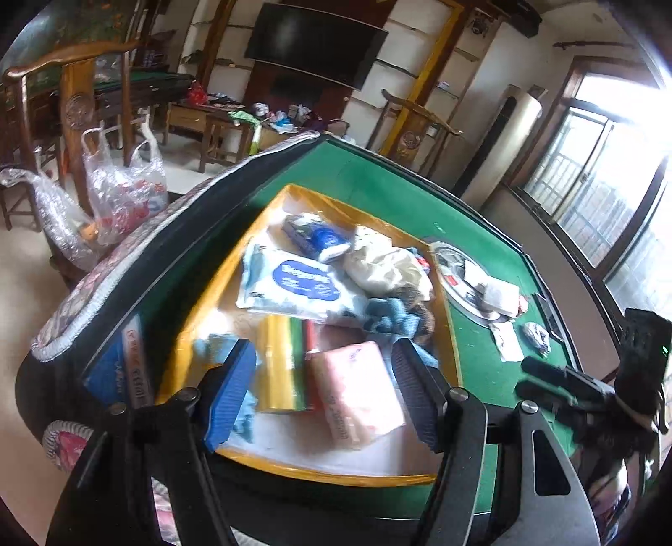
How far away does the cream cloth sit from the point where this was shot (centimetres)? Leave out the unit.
27.3
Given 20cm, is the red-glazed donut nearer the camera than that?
Not found
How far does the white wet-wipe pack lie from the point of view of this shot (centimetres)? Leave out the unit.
24.3
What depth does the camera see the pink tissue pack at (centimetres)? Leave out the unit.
16.7
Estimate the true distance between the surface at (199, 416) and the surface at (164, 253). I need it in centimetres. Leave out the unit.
21.2
